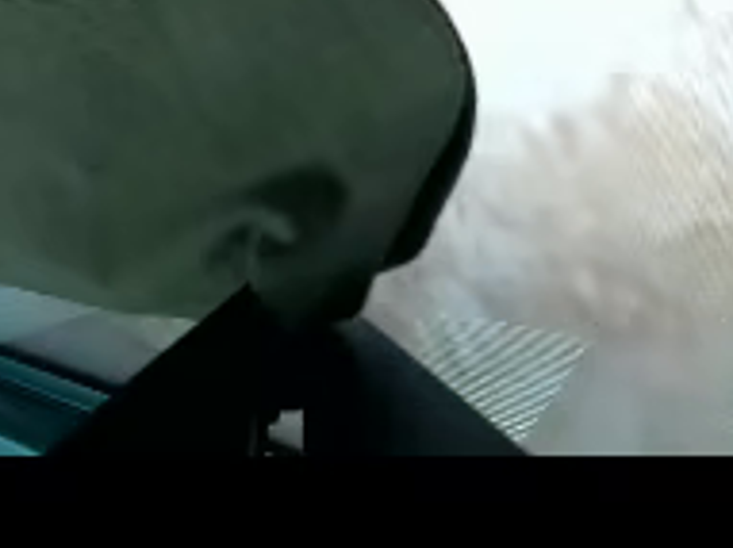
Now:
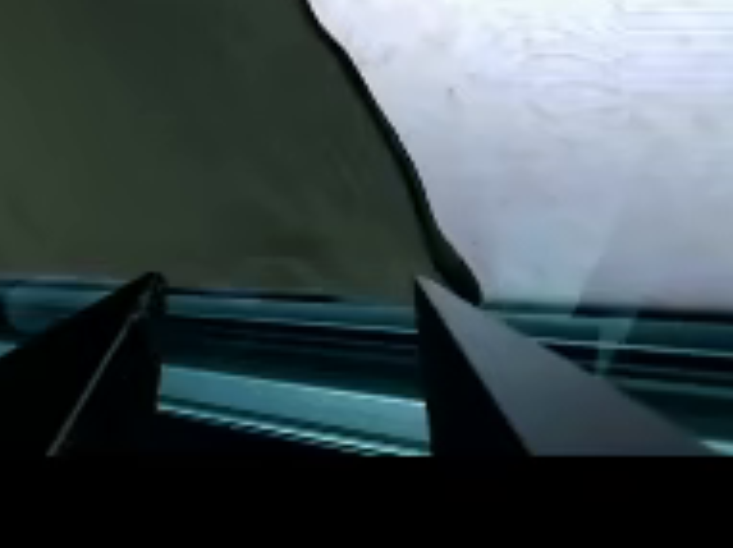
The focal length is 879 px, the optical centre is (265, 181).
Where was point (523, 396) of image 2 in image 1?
on the gripper
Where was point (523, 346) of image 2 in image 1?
on the gripper
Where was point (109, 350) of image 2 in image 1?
on the gripper
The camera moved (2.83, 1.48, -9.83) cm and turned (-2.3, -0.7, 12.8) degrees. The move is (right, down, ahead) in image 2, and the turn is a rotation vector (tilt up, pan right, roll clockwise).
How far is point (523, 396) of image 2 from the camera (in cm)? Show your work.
Match in image 1: it moves with the camera, so can't triangulate
Depth ≈ 11.4 cm
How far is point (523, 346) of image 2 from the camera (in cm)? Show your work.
Match in image 1: it moves with the camera, so can't triangulate
Depth ≈ 13.1 cm
